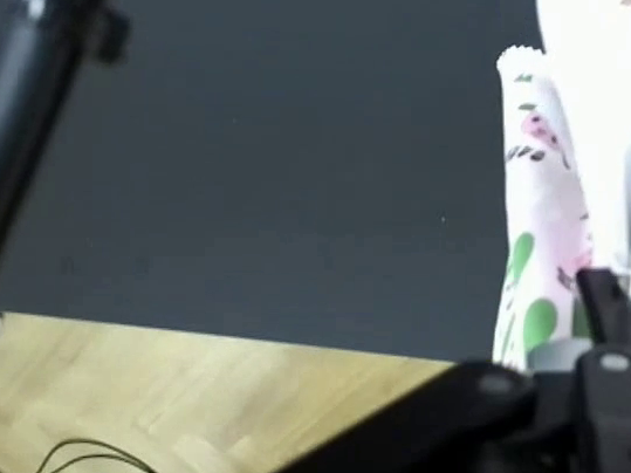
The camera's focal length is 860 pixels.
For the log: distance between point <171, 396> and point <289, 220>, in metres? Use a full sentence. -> In the real scene, point <171, 396> and point <289, 220> are separated by 1.482 m, point to point.
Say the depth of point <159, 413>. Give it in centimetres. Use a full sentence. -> The camera is separated from point <159, 413> by 211.0 cm.
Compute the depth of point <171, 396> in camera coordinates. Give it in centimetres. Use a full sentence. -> The camera sees point <171, 396> at a depth of 207.3 cm.
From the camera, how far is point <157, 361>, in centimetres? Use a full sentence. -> From the lens, point <157, 361> is about 203.9 cm away.
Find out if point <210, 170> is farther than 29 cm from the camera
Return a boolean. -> true
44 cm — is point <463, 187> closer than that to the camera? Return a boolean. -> false
